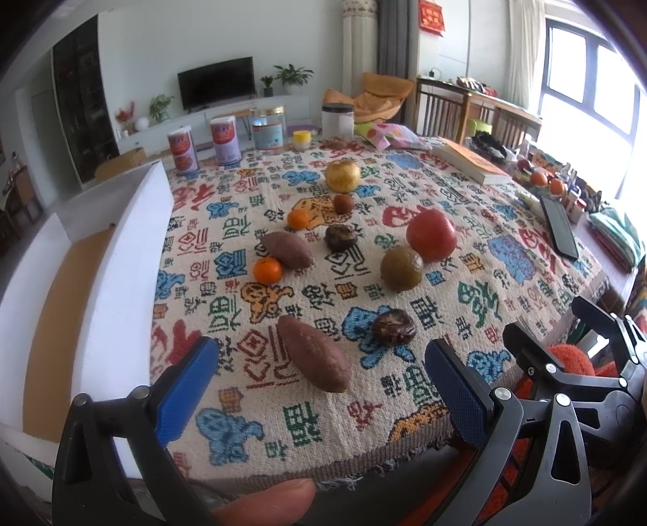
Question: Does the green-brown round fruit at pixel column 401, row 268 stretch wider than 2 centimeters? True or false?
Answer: true

